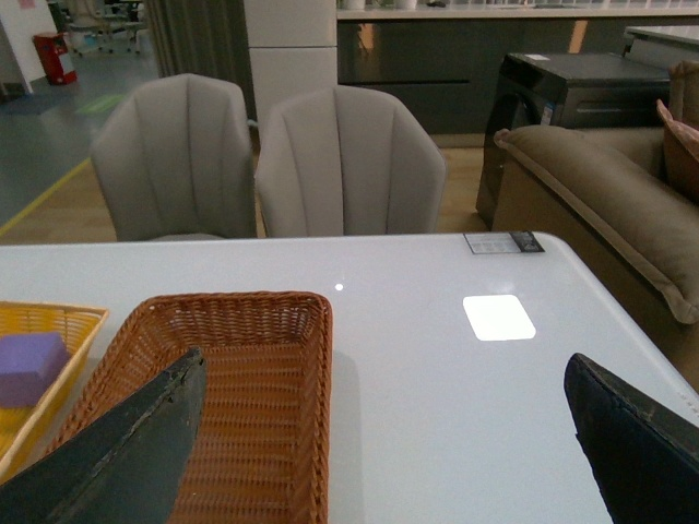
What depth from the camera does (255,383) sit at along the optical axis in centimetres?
50.4

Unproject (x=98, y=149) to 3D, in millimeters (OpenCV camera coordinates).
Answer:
(-641, -302, 1101)

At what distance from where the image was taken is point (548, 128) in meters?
1.427

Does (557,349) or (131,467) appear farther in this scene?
(557,349)

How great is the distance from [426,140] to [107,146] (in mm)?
804

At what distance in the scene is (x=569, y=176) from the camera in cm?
123.4

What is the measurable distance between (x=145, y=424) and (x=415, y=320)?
0.572 m

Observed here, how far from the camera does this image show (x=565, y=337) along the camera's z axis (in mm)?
614

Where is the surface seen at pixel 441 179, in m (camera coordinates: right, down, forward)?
(0.208, -0.199, 0.986)

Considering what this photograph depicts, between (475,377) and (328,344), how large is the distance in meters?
0.199

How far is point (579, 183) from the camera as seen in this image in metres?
1.195

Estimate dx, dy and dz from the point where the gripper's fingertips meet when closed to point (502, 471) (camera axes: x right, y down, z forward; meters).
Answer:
(0.148, 0.185, 0.339)

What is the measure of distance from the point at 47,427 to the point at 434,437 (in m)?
0.417

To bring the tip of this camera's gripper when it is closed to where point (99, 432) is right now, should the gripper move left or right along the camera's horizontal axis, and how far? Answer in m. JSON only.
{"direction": "left", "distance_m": 0.049}

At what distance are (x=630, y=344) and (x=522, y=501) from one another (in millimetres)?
320

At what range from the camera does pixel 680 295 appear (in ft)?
2.865

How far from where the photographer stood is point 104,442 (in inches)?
2.71

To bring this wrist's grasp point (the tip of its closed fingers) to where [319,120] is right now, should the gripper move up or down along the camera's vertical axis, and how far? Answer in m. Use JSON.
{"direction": "up", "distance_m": 0.356}

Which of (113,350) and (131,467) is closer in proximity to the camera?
(131,467)

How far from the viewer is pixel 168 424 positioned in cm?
8.2

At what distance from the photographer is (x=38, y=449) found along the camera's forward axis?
443mm

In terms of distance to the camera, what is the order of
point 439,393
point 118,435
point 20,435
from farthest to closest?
point 439,393 → point 20,435 → point 118,435

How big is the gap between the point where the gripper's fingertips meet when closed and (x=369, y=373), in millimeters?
448

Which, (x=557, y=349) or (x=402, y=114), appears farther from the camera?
(x=402, y=114)

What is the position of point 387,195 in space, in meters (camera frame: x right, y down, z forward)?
(0.090, -0.172, 1.049)

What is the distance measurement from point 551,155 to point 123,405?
145.5cm

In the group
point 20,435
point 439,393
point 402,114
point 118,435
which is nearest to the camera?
point 118,435
